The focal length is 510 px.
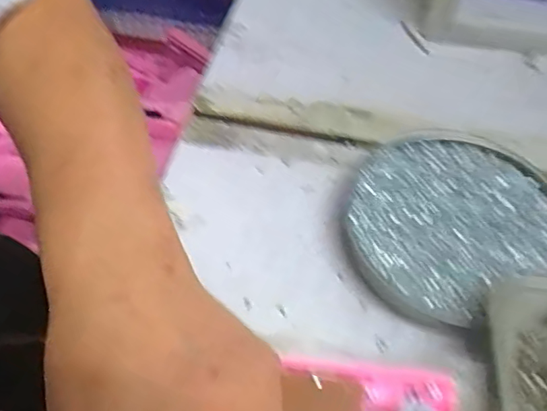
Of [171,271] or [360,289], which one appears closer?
[171,271]

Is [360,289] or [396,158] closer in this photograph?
[360,289]

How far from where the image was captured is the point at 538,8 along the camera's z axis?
441 millimetres

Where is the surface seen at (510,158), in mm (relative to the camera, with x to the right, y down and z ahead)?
(156, -31, 341)

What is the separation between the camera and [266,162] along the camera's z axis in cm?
36.6

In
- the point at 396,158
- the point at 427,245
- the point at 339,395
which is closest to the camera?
the point at 339,395

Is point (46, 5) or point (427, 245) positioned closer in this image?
point (46, 5)

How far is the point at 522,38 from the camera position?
1.426 ft

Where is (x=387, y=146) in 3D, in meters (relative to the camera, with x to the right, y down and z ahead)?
(0.078, -0.040, 0.353)

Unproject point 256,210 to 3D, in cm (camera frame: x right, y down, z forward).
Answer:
(-1.2, 0.4, 34.7)

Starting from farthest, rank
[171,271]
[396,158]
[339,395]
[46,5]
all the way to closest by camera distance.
[396,158] → [46,5] → [339,395] → [171,271]

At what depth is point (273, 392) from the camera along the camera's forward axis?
7.14 inches

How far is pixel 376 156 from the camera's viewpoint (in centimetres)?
34.7

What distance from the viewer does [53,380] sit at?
180 mm

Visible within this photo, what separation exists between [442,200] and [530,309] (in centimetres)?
9.1

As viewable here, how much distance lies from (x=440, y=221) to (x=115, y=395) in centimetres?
23.0

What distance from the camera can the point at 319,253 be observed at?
0.321 m

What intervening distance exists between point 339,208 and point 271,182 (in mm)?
53

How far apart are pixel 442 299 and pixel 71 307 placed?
20.1 centimetres

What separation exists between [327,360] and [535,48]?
1.125ft

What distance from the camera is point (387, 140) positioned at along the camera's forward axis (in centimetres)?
36.3

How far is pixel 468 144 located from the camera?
35.0 centimetres

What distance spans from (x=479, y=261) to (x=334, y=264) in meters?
0.085
